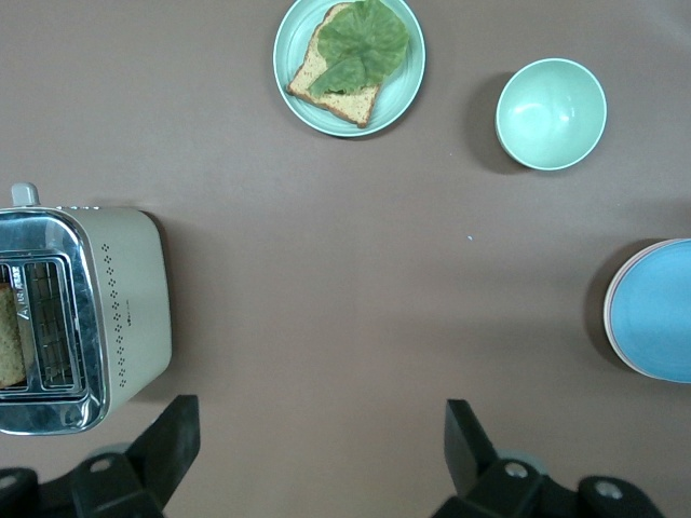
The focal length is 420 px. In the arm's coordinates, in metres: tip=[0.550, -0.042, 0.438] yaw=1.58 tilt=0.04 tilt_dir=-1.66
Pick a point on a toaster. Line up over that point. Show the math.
Toaster: at (82, 269)
Going straight down, the gripper lands at: (353, 281)
Gap right in the picture ≈ -0.279 m
Gap up in the picture ≈ 0.039 m
Picture right, in the arm's axes = (cos(yaw), sin(yaw)) = (cos(1.58), sin(1.58)) = (-0.009, 1.000)
Picture up, in the arm's axes = (-sin(yaw), cos(yaw)) = (-1.000, -0.009)
Move = gap right × picture right + gap up × picture up = -0.279 × (-0.009, 1.000) + 0.039 × (-1.000, -0.009) = (-0.036, -0.279) m
Goal = tip + move = (0.550, -0.042) + (-0.036, -0.279) = (0.514, -0.321) m
Distance to move = √((-0.036)² + (-0.279)²) = 0.281 m
Lined up before moving (within 0.02 m)? 0.281 ≥ 0.02, so no
